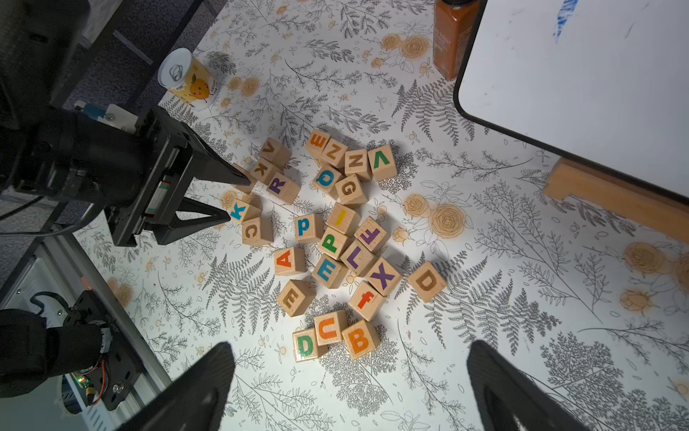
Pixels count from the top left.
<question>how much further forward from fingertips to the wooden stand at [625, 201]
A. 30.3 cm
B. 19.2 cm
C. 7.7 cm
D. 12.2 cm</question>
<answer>D</answer>
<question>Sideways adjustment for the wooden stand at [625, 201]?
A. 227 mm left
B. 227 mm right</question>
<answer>B</answer>
